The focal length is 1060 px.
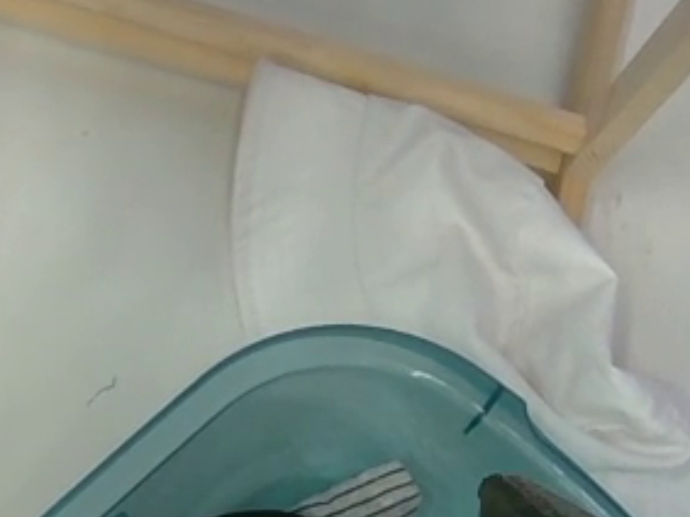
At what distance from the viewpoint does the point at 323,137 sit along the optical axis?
453mm

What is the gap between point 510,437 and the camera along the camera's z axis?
1.211ft

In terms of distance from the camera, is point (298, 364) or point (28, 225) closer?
point (298, 364)

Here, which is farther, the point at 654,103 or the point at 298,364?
the point at 654,103

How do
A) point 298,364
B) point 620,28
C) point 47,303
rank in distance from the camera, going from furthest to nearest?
1. point 620,28
2. point 47,303
3. point 298,364

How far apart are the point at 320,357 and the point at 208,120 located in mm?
168

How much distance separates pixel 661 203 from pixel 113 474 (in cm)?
30.3

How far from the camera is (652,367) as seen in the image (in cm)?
48.7

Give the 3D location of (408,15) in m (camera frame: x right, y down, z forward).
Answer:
(0.028, -0.116, 0.538)

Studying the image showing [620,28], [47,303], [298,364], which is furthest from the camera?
[620,28]

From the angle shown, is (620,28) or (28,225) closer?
(28,225)

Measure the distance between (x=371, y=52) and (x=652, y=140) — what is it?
13.9cm

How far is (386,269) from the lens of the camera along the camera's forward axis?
1.482 feet

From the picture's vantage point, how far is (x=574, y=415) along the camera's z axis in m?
0.40

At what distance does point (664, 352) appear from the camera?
0.49 meters

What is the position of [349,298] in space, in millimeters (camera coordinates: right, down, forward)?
(1, 18, 450)

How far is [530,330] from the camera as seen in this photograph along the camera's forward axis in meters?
0.44

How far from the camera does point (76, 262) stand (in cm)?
45.4

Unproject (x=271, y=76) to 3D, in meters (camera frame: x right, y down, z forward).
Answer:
(-0.032, -0.075, 0.450)

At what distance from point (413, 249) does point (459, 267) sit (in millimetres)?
20

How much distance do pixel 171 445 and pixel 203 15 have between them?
218mm

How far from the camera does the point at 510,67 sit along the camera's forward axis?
0.54 metres

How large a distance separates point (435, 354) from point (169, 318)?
0.431 feet
